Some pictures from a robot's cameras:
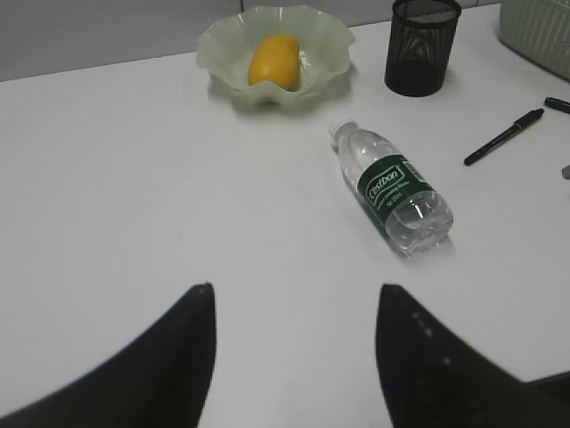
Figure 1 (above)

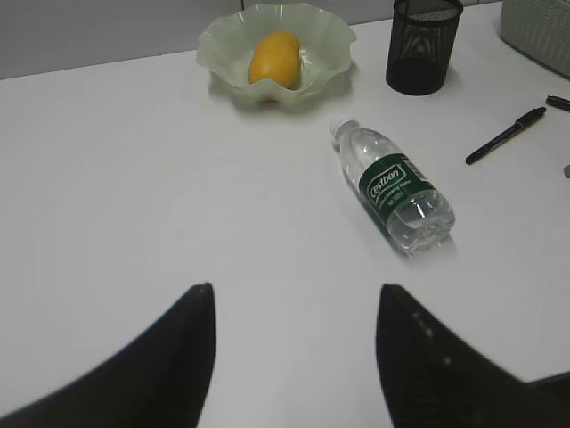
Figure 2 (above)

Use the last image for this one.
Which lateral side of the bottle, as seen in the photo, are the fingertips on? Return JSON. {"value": "left"}
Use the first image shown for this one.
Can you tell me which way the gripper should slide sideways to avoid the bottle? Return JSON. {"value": "left"}
